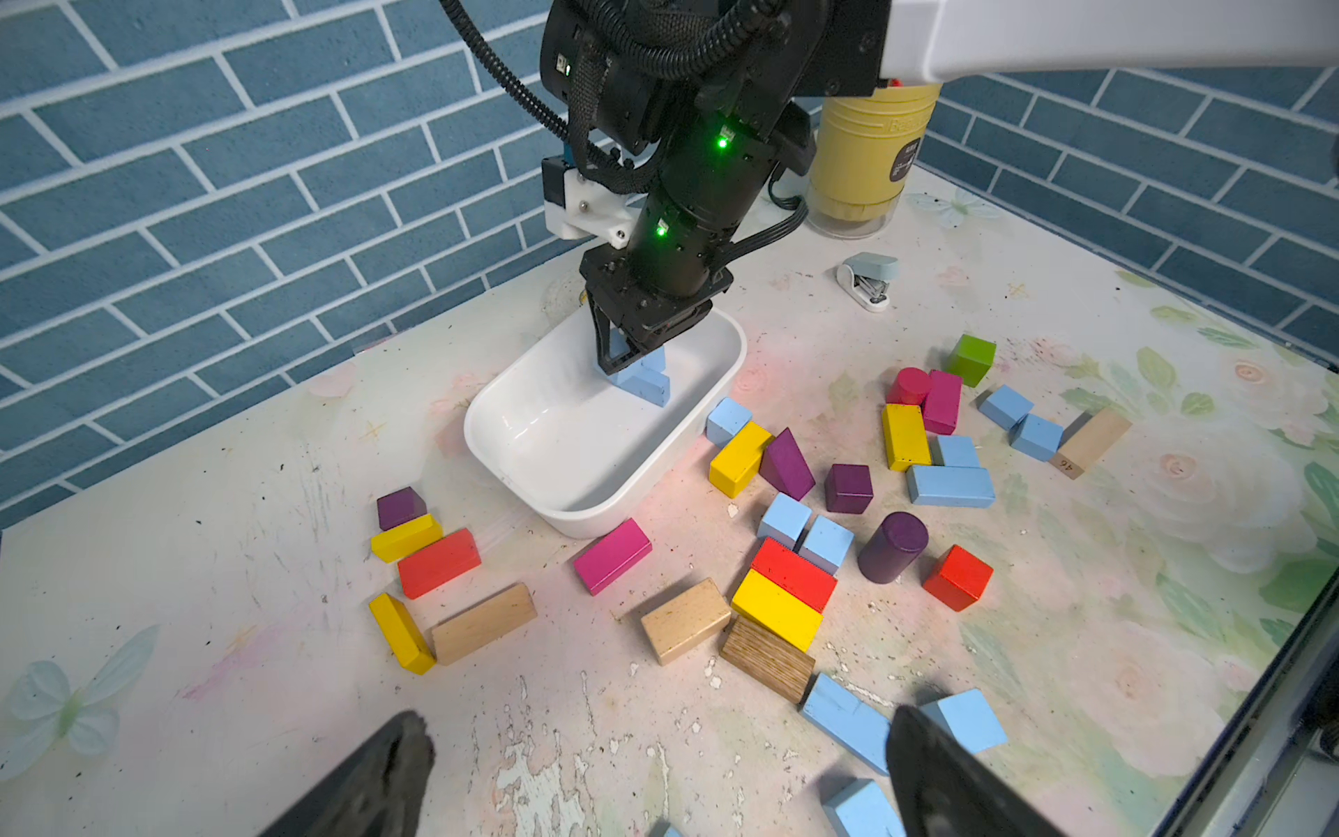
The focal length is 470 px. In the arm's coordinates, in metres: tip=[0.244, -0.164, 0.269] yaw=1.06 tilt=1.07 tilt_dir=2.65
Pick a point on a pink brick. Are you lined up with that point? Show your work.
Pink brick: pixel (625, 545)
Spot straight below the gripper: (673, 769)
Error right in the picture ≈ -0.035 m
Error up in the picture ≈ 0.140 m
Picture right, in the arm's axes = (cos(yaw), sin(yaw)) = (cos(1.06), sin(1.06)) = (0.489, 0.872)
Picture up, in the arm's axes = (-sin(yaw), cos(yaw)) = (-0.872, 0.489)
Move = error right × picture right + error up × picture up = -0.035 × (0.489, 0.872) + 0.140 × (-0.872, 0.489) = (-0.139, 0.038) m
Target = tip + move = (0.244, -0.164) + (-0.139, 0.038) = (0.105, -0.126) m
Length of the move = √((-0.139)² + 0.038²) = 0.144 m
Lined up (within 0.02 m)? 0.144 ≥ 0.02, so no
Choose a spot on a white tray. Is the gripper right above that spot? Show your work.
White tray: pixel (574, 443)
Spot straight below the gripper: (673, 769)
Error right in the picture ≈ -0.087 m
Error up in the picture ≈ 0.243 m
Picture right, in the arm's axes = (cos(yaw), sin(yaw)) = (cos(1.06), sin(1.06)) = (0.489, 0.872)
Picture up, in the arm's axes = (-sin(yaw), cos(yaw)) = (-0.872, 0.489)
Move = error right × picture right + error up × picture up = -0.087 × (0.489, 0.872) + 0.243 × (-0.872, 0.489) = (-0.254, 0.043) m
Target = tip + move = (0.244, -0.164) + (-0.254, 0.043) = (-0.010, -0.121) m
Length of the move = √((-0.254)² + 0.043²) = 0.258 m
Lined up (within 0.02 m)? 0.258 ≥ 0.02, so no
